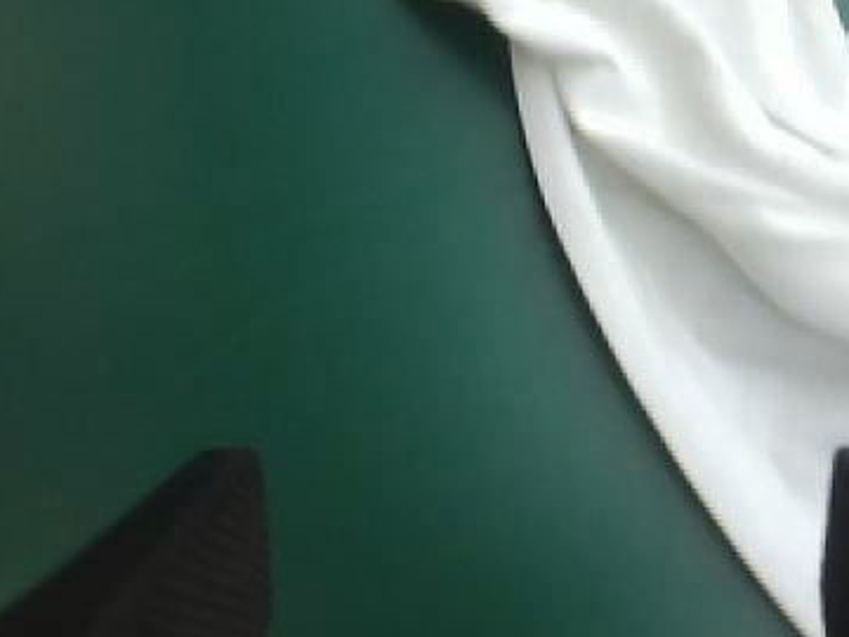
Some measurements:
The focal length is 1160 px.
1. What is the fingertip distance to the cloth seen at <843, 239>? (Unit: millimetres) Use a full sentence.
From the fingertips, the distance to the cloth seen at <843, 239> comes to 199 millimetres.
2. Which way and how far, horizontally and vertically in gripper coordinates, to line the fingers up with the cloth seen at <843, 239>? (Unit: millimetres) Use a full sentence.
Move the gripper 78 millimetres to the right and 39 millimetres down.
